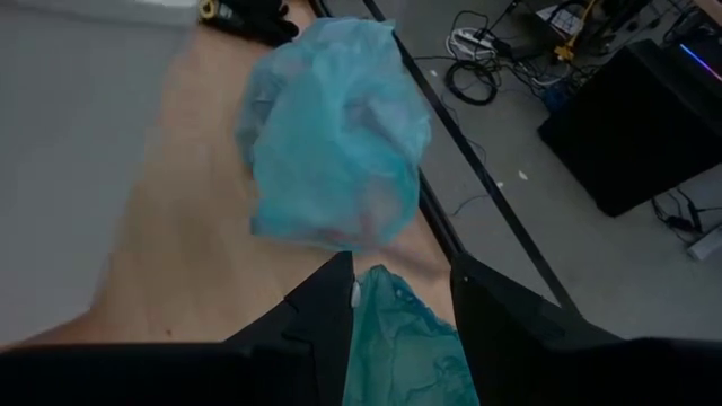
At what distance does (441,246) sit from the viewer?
0.49 metres

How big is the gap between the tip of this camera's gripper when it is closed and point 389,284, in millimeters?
239

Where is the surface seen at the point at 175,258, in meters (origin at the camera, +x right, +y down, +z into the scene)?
(-0.205, 0.056, 0.360)

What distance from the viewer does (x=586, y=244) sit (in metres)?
1.83

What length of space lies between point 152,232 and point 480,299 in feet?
1.25

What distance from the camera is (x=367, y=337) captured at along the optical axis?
0.33 m

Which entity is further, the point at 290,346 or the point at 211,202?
the point at 211,202

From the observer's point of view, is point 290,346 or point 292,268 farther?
point 292,268

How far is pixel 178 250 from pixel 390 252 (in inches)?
9.44

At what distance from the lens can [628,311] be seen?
168.3 cm

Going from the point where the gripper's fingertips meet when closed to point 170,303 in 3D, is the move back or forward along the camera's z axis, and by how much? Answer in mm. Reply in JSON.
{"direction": "forward", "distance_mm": 227}

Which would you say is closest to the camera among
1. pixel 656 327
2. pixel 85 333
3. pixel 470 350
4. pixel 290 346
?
pixel 290 346

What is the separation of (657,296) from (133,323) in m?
2.24

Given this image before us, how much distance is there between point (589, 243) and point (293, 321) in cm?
210.2

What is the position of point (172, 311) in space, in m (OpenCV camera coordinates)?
(-0.193, 0.102, 0.333)

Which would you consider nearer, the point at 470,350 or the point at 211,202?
the point at 470,350

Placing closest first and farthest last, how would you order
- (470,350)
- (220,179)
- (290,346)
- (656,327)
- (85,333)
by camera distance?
(290,346), (470,350), (85,333), (220,179), (656,327)

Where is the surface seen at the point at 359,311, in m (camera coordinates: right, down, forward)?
(-0.018, 0.103, 0.338)

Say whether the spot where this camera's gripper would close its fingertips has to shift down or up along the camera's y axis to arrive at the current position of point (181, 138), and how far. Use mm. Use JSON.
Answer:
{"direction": "up", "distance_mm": 97}

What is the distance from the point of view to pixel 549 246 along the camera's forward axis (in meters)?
1.73

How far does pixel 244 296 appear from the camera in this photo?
0.36 meters

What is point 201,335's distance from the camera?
0.33 metres

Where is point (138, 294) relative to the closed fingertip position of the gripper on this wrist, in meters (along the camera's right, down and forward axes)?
(-0.234, 0.067, 0.222)

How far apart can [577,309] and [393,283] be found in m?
1.57

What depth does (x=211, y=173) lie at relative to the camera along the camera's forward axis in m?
0.42

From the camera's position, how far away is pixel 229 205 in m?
0.41

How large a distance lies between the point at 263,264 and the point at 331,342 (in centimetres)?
33.5
